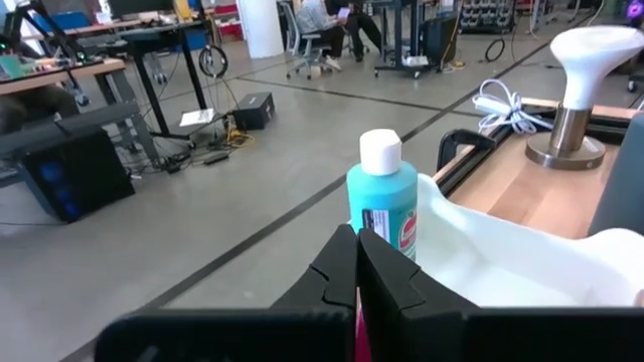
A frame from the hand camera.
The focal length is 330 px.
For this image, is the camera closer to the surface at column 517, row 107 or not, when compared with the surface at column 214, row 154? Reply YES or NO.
YES

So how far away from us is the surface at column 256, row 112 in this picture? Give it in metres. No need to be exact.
3.0 m

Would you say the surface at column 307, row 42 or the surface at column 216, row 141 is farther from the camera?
the surface at column 307, row 42

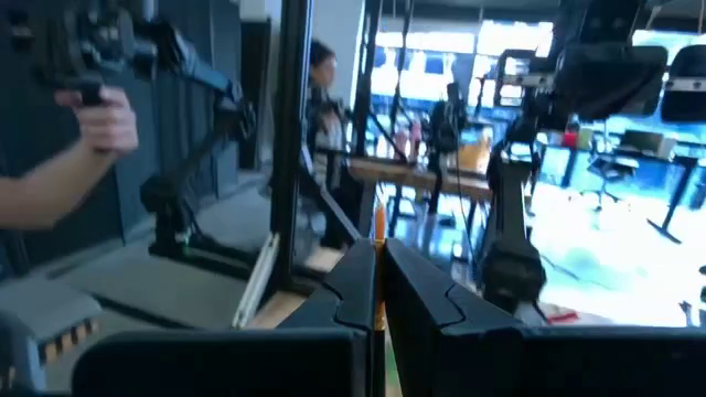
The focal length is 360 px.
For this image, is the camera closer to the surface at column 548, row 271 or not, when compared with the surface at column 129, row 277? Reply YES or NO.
NO

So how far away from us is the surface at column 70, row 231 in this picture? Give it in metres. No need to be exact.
2.0 m

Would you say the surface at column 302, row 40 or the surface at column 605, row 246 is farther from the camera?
the surface at column 605, row 246

